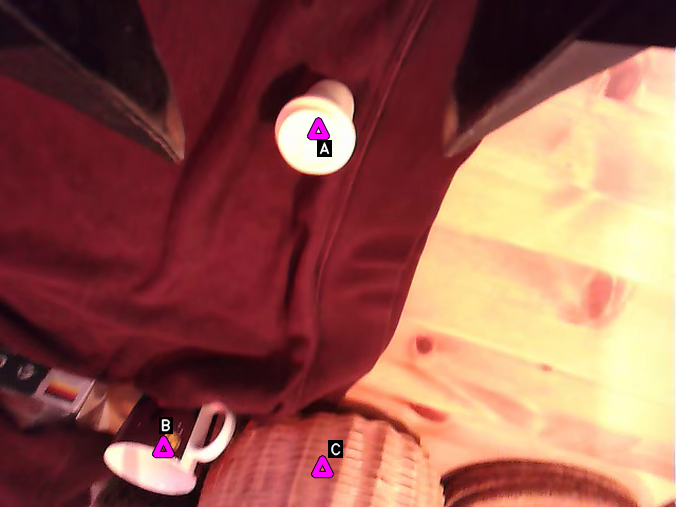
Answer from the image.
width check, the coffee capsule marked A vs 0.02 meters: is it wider yes
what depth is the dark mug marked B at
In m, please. 0.401
